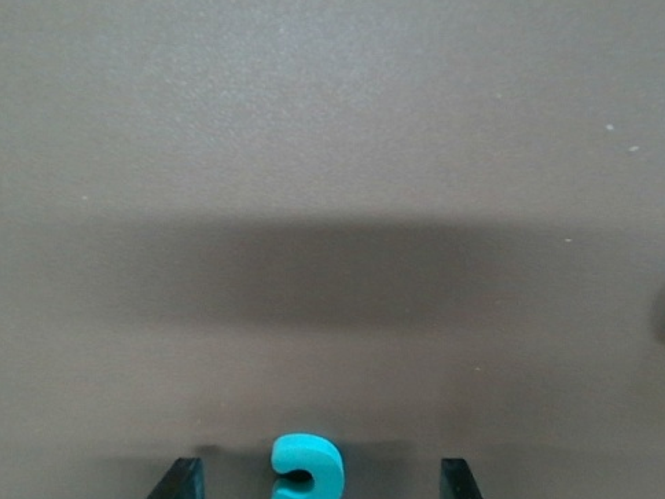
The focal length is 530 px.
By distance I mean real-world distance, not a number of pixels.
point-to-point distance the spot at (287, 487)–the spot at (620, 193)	130 mm
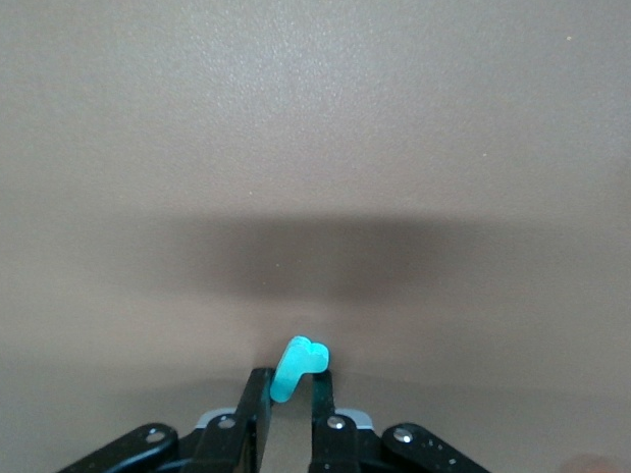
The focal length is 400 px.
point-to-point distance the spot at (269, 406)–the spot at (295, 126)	108 mm
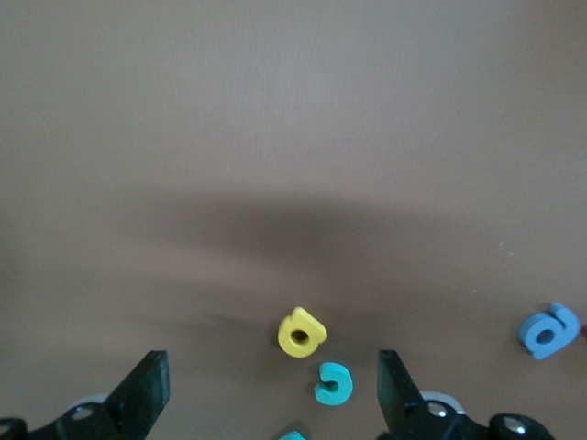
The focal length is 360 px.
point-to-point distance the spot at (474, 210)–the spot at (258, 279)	133 mm
